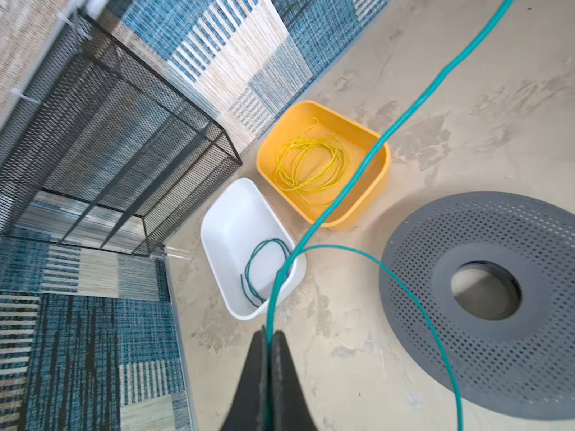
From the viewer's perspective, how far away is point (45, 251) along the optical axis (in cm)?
49.1

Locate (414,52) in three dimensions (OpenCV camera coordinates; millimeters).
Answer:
(235, -283, 456)

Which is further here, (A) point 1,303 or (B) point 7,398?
(A) point 1,303

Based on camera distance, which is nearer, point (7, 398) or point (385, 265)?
point (385, 265)

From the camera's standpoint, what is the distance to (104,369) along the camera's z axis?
454 mm

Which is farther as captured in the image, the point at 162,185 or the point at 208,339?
the point at 162,185

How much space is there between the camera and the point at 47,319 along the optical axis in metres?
0.43

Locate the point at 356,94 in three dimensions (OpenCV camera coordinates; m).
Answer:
(0.139, -0.232, 0.495)

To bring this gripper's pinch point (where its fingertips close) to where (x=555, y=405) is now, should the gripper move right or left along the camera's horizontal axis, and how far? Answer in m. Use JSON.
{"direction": "right", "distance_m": 0.226}

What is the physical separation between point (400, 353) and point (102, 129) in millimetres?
633

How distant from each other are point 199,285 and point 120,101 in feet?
1.31

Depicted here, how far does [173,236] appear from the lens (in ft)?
2.22

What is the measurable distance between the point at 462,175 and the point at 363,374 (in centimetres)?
29.7

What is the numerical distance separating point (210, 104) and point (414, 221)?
0.46 m

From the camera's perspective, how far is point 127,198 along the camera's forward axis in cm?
57.1

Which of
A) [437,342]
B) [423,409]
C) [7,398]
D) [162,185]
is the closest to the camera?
[437,342]

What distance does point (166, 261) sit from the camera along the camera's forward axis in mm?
674

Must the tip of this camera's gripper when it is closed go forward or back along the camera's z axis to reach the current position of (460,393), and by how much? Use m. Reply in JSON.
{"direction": "forward", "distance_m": 0.152}

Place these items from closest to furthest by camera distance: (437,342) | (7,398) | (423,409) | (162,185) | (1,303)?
(437,342), (423,409), (7,398), (1,303), (162,185)

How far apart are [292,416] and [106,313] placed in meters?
0.63

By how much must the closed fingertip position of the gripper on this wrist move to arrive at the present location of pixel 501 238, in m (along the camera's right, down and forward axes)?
(0.228, -0.026, 0.171)

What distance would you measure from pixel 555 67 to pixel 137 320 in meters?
0.86

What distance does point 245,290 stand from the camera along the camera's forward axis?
18.98 inches

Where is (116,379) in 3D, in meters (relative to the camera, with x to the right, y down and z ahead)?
(-0.336, 0.301, 0.461)

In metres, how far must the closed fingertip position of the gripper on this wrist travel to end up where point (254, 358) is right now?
0.02

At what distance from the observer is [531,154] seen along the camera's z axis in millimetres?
329

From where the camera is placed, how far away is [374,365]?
347 millimetres
